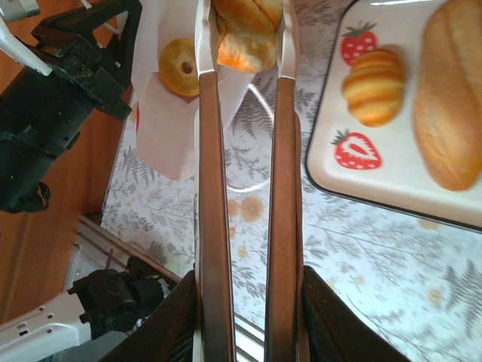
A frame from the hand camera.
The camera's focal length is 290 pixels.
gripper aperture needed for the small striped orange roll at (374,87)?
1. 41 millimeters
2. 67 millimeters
2
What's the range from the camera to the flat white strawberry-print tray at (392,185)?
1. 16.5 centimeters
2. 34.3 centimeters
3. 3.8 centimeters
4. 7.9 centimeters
2
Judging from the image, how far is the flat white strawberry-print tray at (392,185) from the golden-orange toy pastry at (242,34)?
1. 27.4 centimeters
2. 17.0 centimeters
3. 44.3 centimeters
1
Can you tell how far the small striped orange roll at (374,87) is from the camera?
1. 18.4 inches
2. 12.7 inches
2
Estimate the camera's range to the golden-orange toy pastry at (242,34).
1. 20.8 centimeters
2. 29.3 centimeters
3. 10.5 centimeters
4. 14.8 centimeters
4
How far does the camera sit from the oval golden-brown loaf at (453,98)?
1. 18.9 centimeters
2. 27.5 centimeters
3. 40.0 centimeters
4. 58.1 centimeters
2
